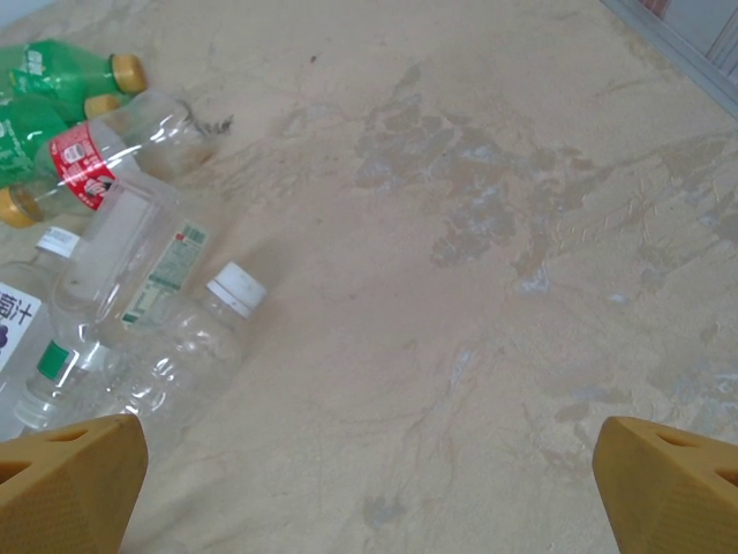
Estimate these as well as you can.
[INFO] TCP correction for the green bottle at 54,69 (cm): left by 25.8, up by 5.6
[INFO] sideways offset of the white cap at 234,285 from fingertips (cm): left by 7.9
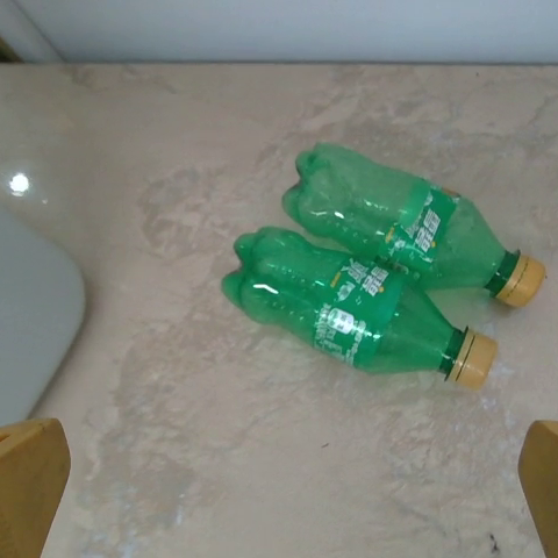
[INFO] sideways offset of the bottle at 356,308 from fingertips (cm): right by 3.3
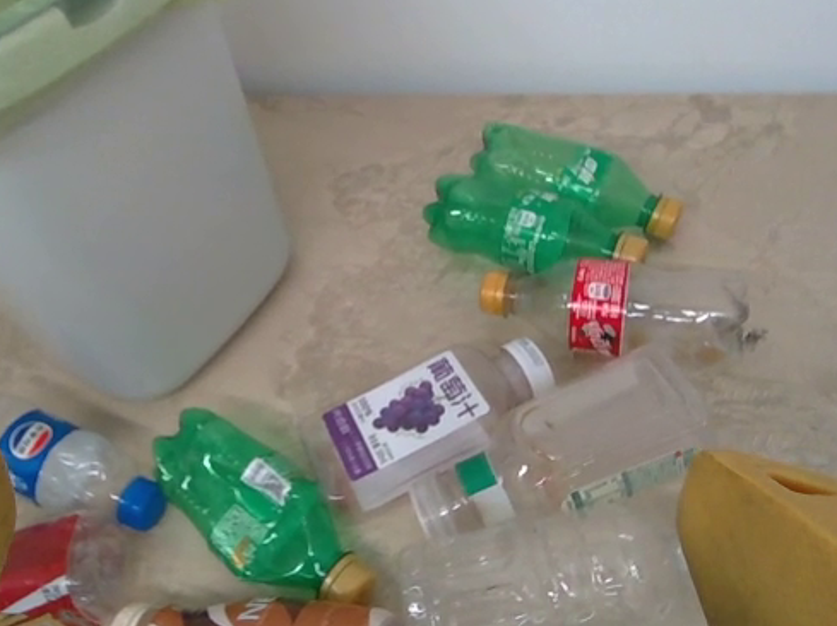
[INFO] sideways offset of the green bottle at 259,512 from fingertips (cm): left by 5.0
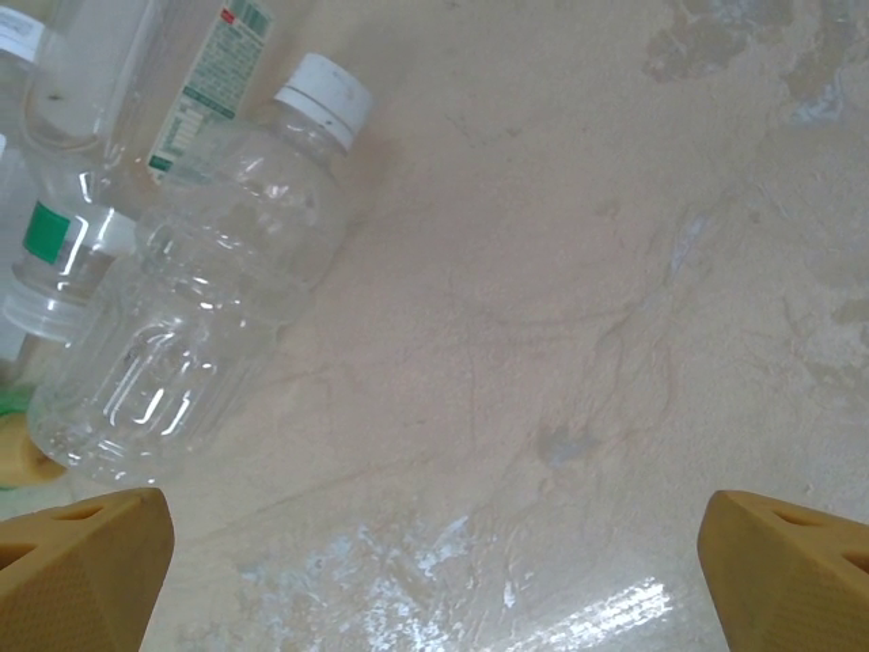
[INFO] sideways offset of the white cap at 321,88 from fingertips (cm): left by 4.0
